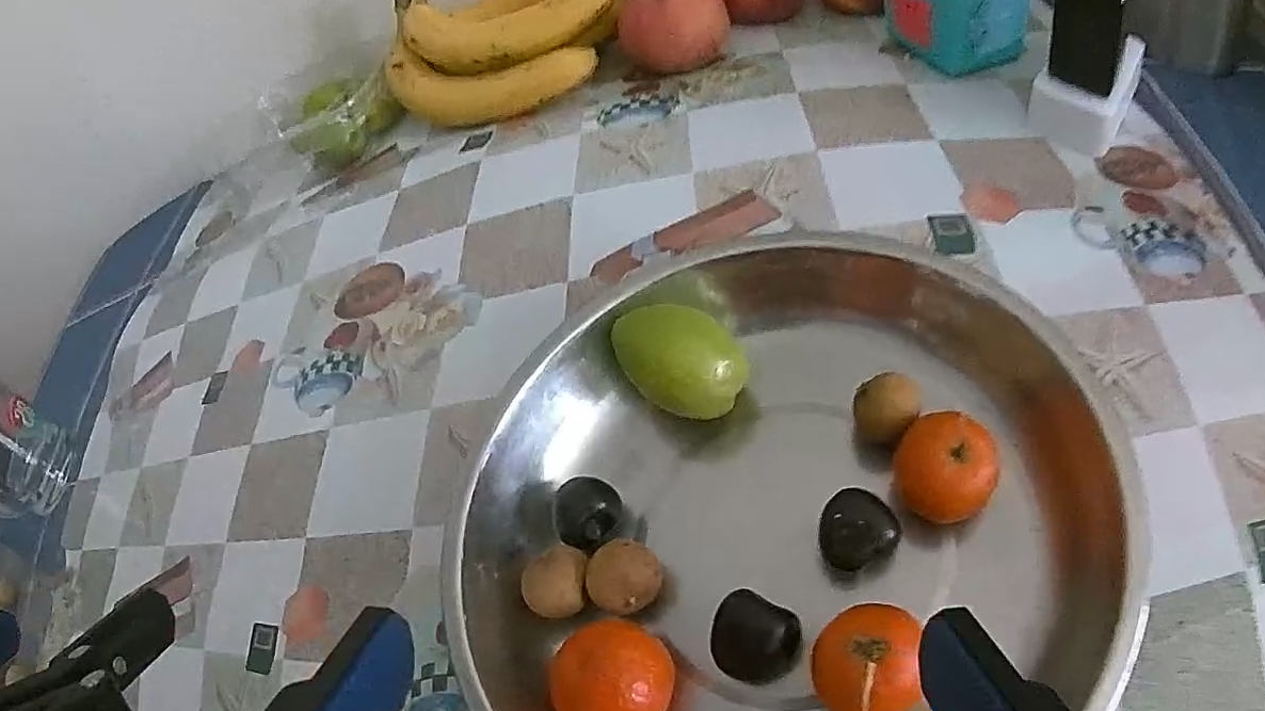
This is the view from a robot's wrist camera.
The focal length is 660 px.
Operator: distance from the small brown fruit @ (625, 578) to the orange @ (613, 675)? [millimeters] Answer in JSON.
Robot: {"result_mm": 37}
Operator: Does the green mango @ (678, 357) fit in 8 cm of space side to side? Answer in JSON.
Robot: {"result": true}
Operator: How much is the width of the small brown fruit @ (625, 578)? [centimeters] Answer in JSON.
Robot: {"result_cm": 2.6}
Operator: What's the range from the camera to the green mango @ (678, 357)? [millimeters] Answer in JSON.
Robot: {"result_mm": 235}
